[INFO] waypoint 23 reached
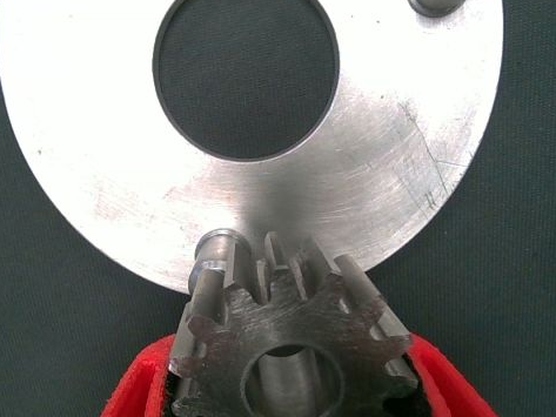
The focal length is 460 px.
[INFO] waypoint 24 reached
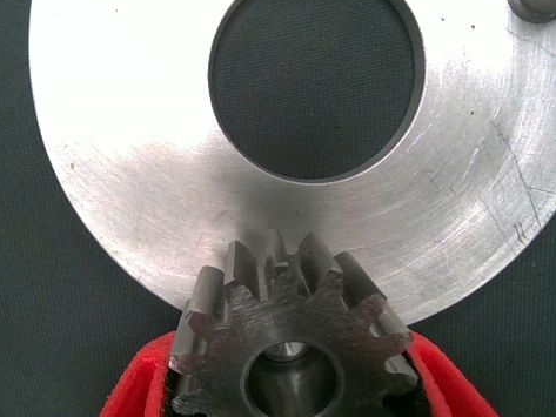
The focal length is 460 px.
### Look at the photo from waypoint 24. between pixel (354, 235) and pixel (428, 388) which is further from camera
pixel (354, 235)

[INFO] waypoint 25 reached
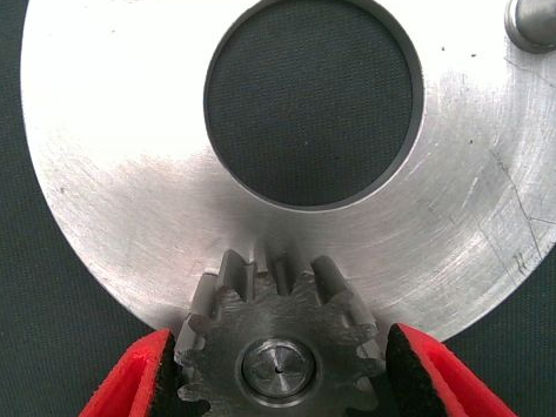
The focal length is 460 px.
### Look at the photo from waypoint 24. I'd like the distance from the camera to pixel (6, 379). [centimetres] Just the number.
12.7

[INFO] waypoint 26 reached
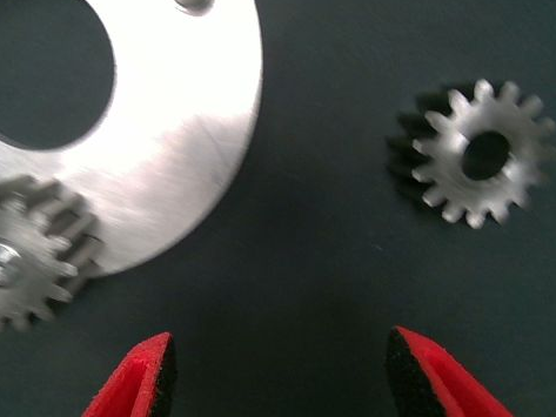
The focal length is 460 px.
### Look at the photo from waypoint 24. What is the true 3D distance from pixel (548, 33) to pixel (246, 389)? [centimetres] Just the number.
10.4

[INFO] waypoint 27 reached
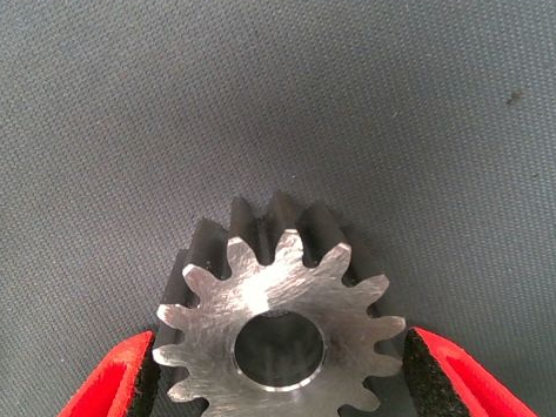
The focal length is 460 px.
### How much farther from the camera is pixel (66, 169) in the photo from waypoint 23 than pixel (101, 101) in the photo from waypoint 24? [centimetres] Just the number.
2.0

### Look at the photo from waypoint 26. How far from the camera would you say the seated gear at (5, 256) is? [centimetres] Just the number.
11.8

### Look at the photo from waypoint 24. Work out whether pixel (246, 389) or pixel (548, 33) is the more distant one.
pixel (548, 33)

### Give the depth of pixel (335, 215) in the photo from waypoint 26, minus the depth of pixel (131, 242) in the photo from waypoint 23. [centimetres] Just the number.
2.2

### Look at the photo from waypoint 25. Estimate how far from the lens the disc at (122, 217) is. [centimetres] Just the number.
10.9

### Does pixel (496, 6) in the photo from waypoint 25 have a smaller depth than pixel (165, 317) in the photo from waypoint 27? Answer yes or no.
No

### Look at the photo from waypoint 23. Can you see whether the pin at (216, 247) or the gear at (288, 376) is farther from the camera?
pin

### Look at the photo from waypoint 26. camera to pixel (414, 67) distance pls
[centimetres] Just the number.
15.1

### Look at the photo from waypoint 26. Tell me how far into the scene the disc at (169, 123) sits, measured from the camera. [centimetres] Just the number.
14.0

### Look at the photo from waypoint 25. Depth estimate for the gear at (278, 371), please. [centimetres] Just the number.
8.6

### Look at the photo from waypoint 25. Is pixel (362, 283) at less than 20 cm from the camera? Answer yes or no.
Yes

